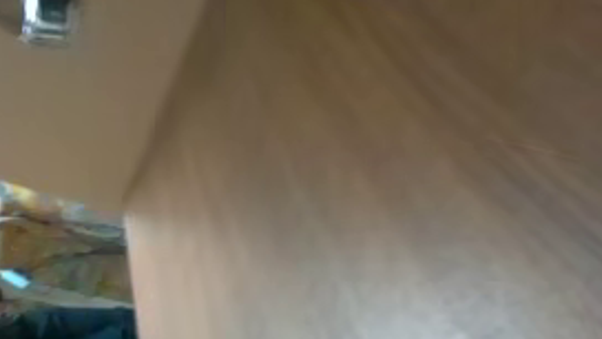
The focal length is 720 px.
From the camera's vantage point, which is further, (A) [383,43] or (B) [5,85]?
(B) [5,85]

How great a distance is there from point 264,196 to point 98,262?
160.9 centimetres

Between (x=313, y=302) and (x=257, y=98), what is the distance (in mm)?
217

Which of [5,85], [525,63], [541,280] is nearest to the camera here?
[541,280]

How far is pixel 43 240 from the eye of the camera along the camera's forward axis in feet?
6.608

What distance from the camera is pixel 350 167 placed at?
44.7 centimetres

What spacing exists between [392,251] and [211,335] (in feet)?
0.728

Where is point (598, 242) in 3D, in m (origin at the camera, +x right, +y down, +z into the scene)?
(0.104, 0.027, 0.283)

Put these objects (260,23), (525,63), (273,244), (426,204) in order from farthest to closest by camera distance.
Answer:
(260,23) → (273,244) → (426,204) → (525,63)

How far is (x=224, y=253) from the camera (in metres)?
0.575

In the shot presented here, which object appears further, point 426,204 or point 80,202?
point 80,202

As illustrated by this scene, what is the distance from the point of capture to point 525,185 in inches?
12.70

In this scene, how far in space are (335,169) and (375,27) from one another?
0.089m

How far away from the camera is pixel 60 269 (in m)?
1.963

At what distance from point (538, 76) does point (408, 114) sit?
86mm

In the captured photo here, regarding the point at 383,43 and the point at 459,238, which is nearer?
the point at 459,238

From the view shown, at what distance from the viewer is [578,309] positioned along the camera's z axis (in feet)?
0.922

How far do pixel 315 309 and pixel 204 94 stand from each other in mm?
350

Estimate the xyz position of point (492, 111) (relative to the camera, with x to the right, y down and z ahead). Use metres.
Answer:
(0.083, -0.025, 0.354)

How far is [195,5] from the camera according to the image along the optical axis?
80.3 cm

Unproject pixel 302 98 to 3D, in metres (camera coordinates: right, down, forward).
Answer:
(-0.002, -0.049, 0.530)

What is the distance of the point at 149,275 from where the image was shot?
732 mm

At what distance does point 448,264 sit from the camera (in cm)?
34.8
